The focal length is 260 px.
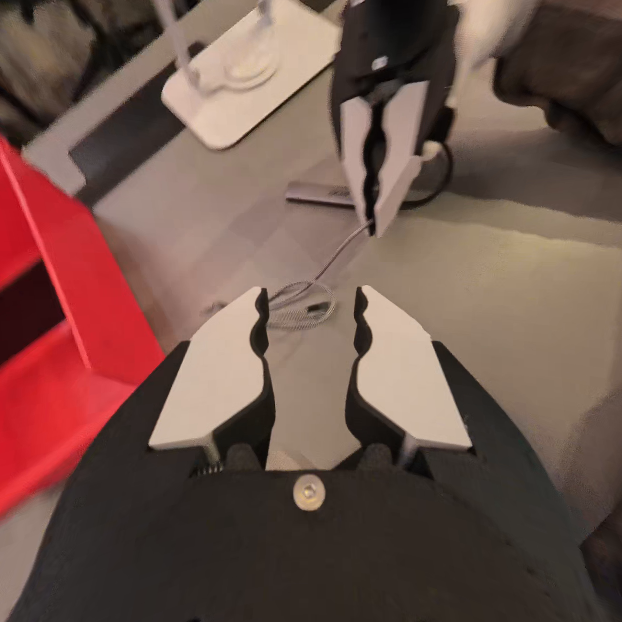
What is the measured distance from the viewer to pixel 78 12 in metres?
1.14

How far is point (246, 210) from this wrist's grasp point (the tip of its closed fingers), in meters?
0.21

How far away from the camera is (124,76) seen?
395 millimetres

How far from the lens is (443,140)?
0.19 metres

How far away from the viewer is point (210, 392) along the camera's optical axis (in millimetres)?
72

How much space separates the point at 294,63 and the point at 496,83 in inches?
9.64

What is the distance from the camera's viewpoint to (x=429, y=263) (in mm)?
255

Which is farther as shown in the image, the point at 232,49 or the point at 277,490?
the point at 232,49

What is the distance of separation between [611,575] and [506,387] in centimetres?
12.2

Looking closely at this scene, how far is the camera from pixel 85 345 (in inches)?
7.03

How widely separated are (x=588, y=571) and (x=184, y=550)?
0.29m

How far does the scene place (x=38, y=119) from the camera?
4.338 ft

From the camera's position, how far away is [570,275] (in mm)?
231

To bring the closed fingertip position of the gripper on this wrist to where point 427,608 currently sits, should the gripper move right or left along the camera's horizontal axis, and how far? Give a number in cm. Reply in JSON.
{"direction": "right", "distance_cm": 1.6}

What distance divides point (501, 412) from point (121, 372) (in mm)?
233

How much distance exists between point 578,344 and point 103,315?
0.40m

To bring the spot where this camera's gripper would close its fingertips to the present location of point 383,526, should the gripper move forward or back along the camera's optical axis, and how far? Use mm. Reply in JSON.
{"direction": "back", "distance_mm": 98}

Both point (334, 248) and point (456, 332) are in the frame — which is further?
point (334, 248)

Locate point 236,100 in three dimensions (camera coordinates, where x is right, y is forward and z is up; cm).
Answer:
(-9.7, 34.0, 27.4)

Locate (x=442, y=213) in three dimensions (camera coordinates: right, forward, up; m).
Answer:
(0.133, 0.265, 0.099)

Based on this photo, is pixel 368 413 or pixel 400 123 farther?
pixel 400 123

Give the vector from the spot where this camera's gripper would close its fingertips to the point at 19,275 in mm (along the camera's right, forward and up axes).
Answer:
(-256, 86, 20)

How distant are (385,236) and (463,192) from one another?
0.09 m

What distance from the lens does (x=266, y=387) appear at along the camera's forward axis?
0.07 meters

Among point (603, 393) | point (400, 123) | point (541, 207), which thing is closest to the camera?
point (400, 123)

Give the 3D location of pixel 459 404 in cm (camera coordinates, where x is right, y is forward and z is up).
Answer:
(3.9, 6.9, -2.5)

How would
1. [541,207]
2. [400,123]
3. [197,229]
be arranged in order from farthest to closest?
[197,229]
[541,207]
[400,123]
